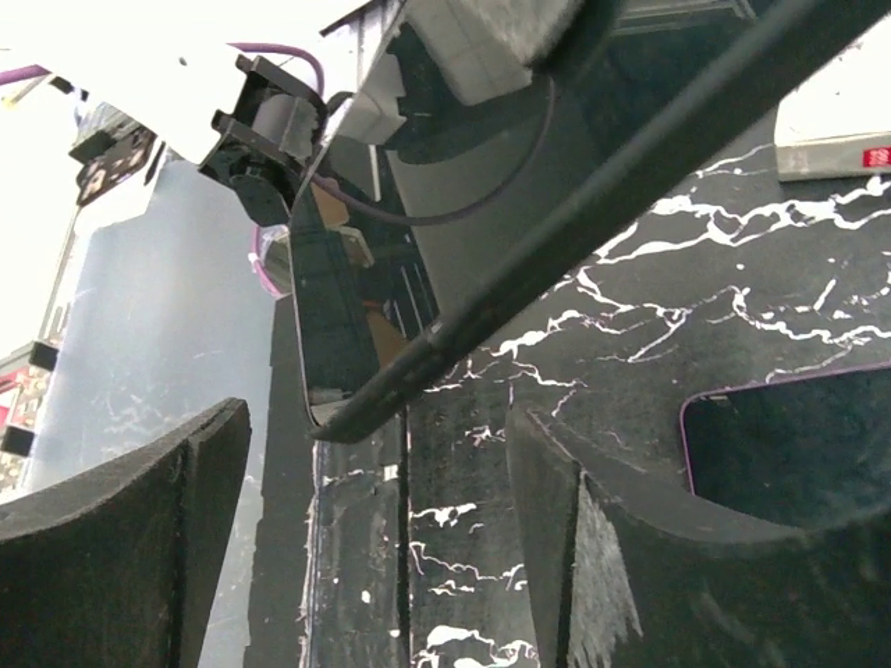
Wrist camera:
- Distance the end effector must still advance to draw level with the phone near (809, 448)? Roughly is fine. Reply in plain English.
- About 45 mm along the axis.
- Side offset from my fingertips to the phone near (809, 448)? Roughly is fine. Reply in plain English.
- Roughly 183 mm right for the phone near (809, 448).
